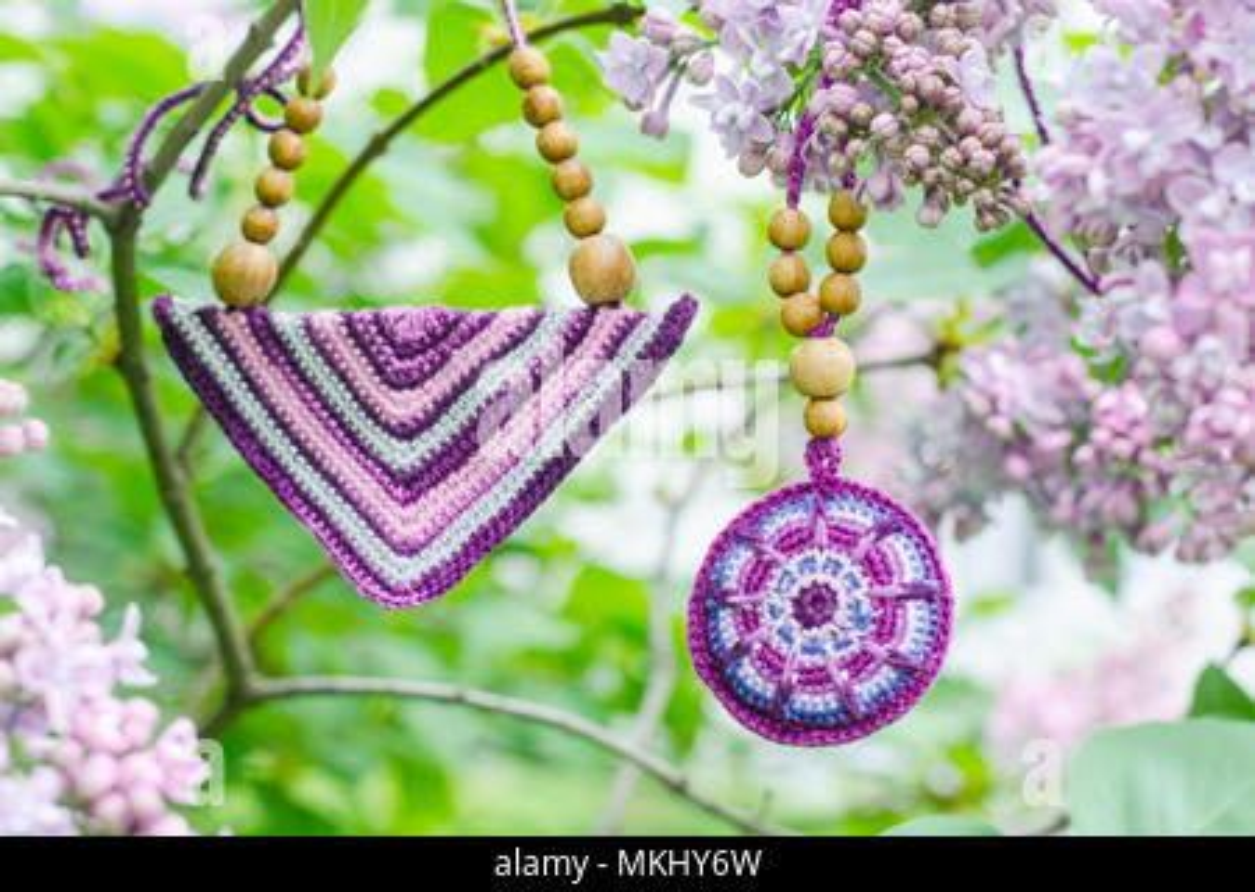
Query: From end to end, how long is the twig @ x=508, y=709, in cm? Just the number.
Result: 13.1
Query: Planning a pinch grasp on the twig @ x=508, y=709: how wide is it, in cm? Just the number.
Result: 0.4
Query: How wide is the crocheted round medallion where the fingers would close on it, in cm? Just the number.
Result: 5.0
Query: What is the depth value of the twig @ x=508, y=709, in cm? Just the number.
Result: 45.3
